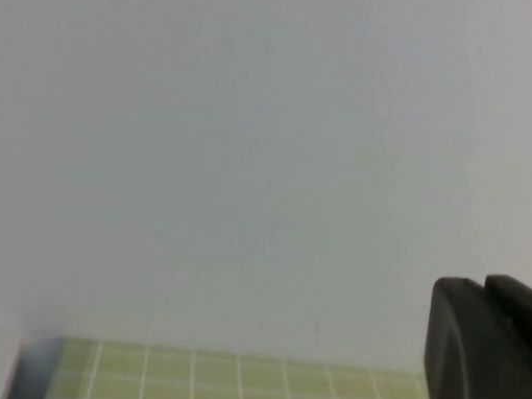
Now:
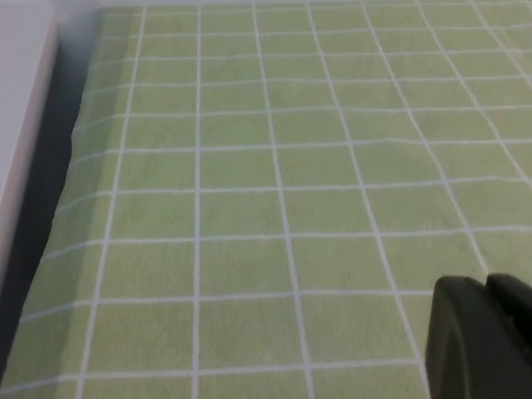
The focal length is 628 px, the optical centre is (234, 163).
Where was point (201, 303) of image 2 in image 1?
out of view
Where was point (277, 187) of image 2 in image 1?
out of view
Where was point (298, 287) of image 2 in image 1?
out of view
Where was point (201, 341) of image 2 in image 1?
out of view
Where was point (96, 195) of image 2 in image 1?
out of view
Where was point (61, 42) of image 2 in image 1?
[21, 358]
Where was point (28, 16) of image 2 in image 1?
[0, 338]
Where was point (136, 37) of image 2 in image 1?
[89, 374]
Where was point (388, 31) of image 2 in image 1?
[302, 397]
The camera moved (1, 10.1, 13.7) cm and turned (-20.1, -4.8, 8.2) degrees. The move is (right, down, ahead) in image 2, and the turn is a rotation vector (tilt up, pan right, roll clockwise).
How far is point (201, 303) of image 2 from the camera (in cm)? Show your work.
Same point in image 1: out of view, so can't triangulate
Depth by eye ≈ 31.2 cm
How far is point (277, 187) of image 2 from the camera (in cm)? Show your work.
Same point in image 1: out of view, so can't triangulate
Depth by eye ≈ 38.2 cm
